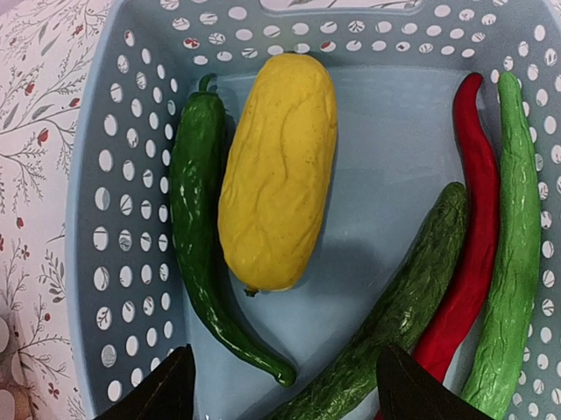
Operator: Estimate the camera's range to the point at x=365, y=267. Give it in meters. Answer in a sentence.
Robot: Along the camera's viewing axis, the point at x=365, y=267 is 0.15m out.
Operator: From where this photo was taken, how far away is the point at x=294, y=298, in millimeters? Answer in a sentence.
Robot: The distance between the lens and the point at x=294, y=298 is 152mm.
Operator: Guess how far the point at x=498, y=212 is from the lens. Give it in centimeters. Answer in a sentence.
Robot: In this image, the depth of the point at x=498, y=212 is roughly 13cm.
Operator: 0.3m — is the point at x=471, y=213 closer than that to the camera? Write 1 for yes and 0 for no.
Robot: 1
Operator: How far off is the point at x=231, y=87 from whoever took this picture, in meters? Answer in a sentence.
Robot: The z-distance from the camera to the point at x=231, y=87 is 0.17m.
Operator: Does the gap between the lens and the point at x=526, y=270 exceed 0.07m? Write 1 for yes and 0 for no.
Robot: 1
